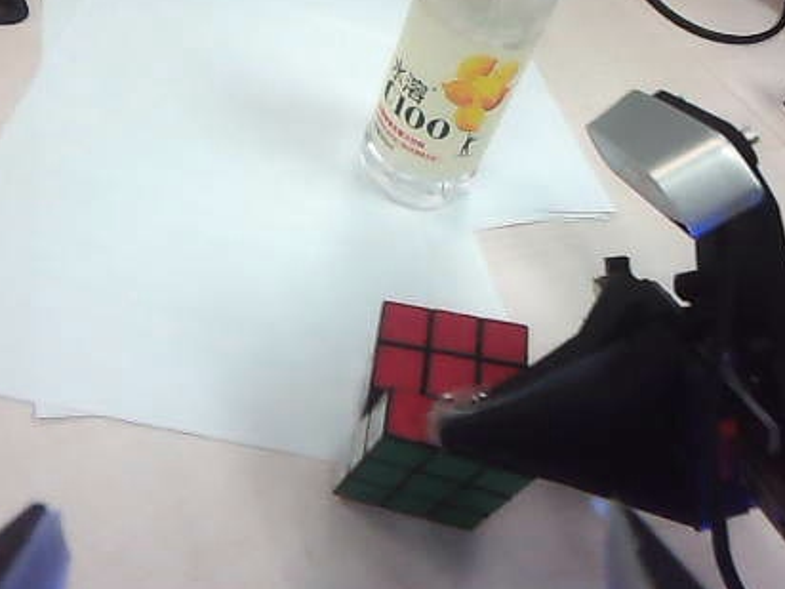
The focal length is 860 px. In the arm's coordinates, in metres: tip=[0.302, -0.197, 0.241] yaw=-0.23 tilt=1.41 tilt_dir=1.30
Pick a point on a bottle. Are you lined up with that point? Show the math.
Bottle: pixel (469, 25)
Spot straight below the gripper: below the image
Gap right in the image ≈ 0.056 m
Gap up in the image ≈ 0.286 m
Image right, in the arm's axes = (cos(yaw), sin(yaw)) = (cos(-0.23), sin(-0.23)) = (0.974, -0.228)
Image up, in the arm's axes = (-sin(yaw), cos(yaw)) = (0.228, 0.974)
Move = gap right · image right + gap up · image up = 0.056 · (0.974, -0.228) + 0.286 · (0.228, 0.974) = (0.120, 0.266) m
Goal = tip + move = (0.302, -0.197) + (0.120, 0.266) = (0.422, 0.069) m
Length of the move = √(0.120² + 0.266²) = 0.292 m
Lined up (within 0.02 m)? 0.292 ≥ 0.02, so no
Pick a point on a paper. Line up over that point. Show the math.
Paper: pixel (168, 208)
Spot straight below the gripper: below the image
Gap right in the image ≈ -0.056 m
Gap up in the image ≈ 0.252 m
Image right, in the arm's axes = (cos(yaw), sin(yaw)) = (cos(-0.23), sin(-0.23)) = (0.974, -0.228)
Image up, in the arm's axes = (-sin(yaw), cos(yaw)) = (0.228, 0.974)
Move = gap right · image right + gap up · image up = -0.056 · (0.974, -0.228) + 0.252 · (0.228, 0.974) = (0.003, 0.258) m
Goal = tip + move = (0.302, -0.197) + (0.003, 0.258) = (0.305, 0.061) m
Length of the move = √(0.003² + 0.258²) = 0.258 m
Already lined up (within 0.02 m)? 0.258 ≥ 0.02, so no
